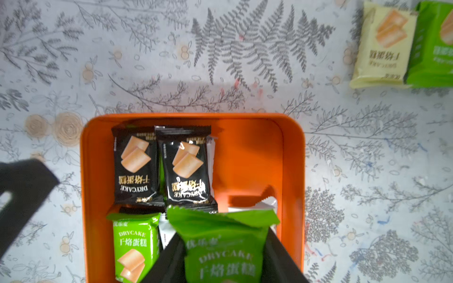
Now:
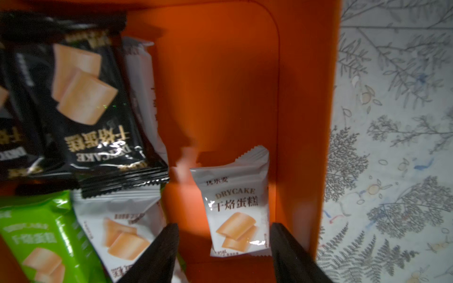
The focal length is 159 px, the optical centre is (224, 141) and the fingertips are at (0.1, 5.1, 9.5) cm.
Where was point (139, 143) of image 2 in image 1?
[207, 189]
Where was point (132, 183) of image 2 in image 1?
[197, 212]
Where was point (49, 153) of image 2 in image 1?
[158, 191]
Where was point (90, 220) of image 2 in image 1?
[168, 233]
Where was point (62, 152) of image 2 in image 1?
[168, 191]
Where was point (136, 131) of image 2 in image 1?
[207, 182]
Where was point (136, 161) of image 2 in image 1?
[203, 199]
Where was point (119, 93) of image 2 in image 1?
[203, 164]
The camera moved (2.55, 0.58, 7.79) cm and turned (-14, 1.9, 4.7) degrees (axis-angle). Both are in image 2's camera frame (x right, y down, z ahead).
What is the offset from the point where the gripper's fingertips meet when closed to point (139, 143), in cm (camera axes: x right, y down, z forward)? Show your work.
Match in image 1: (207, 189)
Lens distortion: small
Corrected for the turn = (207, 189) rotated by (14, -1.9, -4.7) degrees = (205, 150)
Parallax in x = 205 - 139 = 66 px
Pixels from centre = 205 - 224 = -19 px
Depth = (focal length * move right - pixels from centre * move ahead) / parallax = (159 * 2.55 - (-19) * 7.79) / 66 = (405.45 - (-148.01)) / 66 = 553.46 / 66 = 8.4 cm
Right of the camera = (x - centre x) * depth / focal length = (139 - 224) * 8.4 / 159 = -4.5 cm
Down from the camera = (y - centre y) * depth / focal length = (143 - 141) * 8.4 / 159 = 0.1 cm
From the fingertips = (right, down, depth) - fingertips = (-4.5, 0.1, 8.4) - (0.1, 5.1, 9.5) = (-4.6, -5.0, -1.1) cm
Between the fingers? no
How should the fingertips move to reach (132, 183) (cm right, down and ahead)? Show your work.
Match in image 1: (197, 212)
Lens distortion: small
Corrected for the turn = (197, 212) rotated by (14, -1.9, -4.7) degrees = (198, 171)
Parallax in x = 198 - 132 = 66 px
Pixels from centre = 198 - 224 = -26 px
Depth = (focal length * move right - pixels from centre * move ahead) / parallax = (159 * 2.55 - (-26) * 7.79) / 66 = (405.45 - (-202.54)) / 66 = 607.99 / 66 = 9.2 cm
Right of the camera = (x - centre x) * depth / focal length = (132 - 224) * 9.2 / 159 = -5.3 cm
Down from the camera = (y - centre y) * depth / focal length = (183 - 141) * 9.2 / 159 = 2.4 cm
From the fingertips = (right, down, depth) - fingertips = (-5.3, 2.4, 9.2) - (0.1, 5.1, 9.5) = (-5.4, -2.7, -0.3) cm
Between the fingers? no
